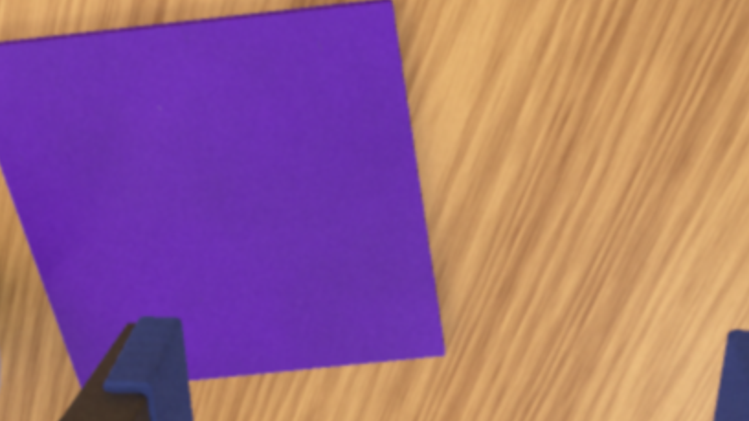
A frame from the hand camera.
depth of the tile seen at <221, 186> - 23.1 centimeters
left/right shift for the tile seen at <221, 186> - left by 5.8 centimeters
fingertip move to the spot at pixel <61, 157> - left by 9.5 centimeters, then up by 0.4 centimeters, then forward by 7.8 centimeters
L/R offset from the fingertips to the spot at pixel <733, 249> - right by 7.1 centimeters
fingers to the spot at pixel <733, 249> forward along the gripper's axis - 8.4 centimeters
